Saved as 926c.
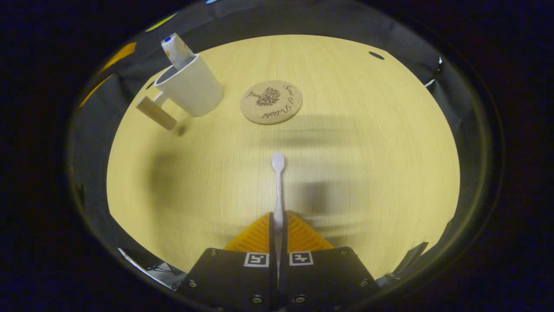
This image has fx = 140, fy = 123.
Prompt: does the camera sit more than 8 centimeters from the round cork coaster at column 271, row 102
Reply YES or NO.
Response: YES

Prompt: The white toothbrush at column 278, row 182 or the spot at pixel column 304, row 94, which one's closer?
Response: Should be the white toothbrush at column 278, row 182.

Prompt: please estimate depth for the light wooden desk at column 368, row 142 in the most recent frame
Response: I'd estimate 16.5 centimeters.

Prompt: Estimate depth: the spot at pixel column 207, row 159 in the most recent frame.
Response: The camera is 19.0 centimeters from the spot at pixel column 207, row 159 in the most recent frame.

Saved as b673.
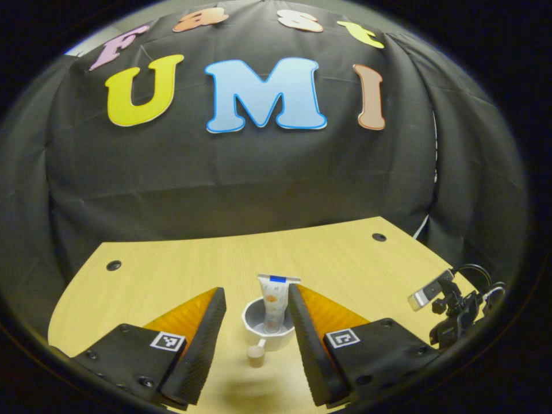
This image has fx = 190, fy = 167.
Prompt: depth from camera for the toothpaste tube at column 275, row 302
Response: Somewhere near 20.7 centimeters.

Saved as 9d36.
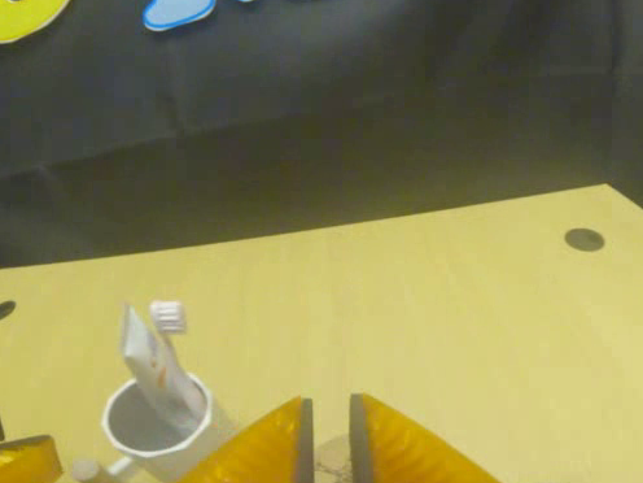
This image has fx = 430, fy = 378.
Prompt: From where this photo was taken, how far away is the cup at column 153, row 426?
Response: I'd say 24.8 centimeters.

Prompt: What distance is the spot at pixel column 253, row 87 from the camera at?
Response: It's about 52.9 centimeters away.

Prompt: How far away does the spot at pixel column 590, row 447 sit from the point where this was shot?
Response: Roughly 23.4 centimeters.

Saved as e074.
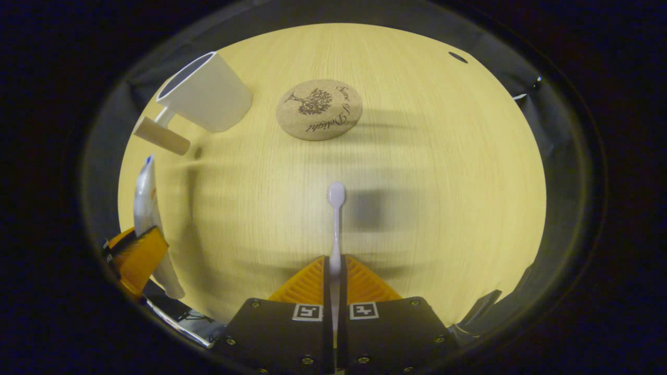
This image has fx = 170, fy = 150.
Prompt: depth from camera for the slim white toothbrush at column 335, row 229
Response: Roughly 15.2 centimeters from the viewpoint.

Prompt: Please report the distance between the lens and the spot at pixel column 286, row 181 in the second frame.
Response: The depth is 63.8 centimeters.

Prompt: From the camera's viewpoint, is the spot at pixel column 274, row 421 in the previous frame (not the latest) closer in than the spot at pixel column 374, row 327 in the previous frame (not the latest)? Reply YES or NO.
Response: YES

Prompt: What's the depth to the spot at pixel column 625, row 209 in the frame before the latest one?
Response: Close to 52.9 centimeters.

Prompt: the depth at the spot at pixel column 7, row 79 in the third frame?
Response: Estimated at 50.7 centimeters.

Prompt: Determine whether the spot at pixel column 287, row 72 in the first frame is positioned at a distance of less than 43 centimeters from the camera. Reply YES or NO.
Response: YES

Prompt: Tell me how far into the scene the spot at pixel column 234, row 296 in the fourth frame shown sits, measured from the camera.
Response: Approximately 15.0 centimeters.

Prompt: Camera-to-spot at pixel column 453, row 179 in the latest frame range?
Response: The camera is 15.3 centimeters from the spot at pixel column 453, row 179 in the latest frame.

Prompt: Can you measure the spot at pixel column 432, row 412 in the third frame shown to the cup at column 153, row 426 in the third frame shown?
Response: Roughly 21.9 centimeters in a straight line.

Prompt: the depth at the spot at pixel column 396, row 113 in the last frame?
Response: 16.5 centimeters, roughly.

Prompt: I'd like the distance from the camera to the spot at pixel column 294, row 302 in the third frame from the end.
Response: Looks like 11.6 centimeters.

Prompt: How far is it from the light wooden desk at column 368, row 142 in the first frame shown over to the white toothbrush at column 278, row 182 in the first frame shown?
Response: I'd say 13.9 centimeters.

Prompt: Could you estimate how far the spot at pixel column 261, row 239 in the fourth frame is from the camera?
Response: Depth: 15.7 centimeters.

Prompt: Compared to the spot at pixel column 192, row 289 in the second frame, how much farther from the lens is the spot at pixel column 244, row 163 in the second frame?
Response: Looks like 21.9 centimeters.

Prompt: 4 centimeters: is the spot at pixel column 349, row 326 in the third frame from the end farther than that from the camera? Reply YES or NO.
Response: YES

